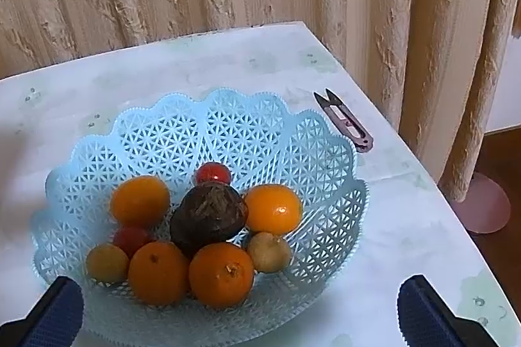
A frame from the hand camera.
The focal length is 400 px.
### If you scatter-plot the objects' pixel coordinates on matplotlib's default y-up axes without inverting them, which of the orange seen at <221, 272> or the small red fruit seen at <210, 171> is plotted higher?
the orange

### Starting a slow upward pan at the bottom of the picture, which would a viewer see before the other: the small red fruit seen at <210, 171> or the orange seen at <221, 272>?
the orange

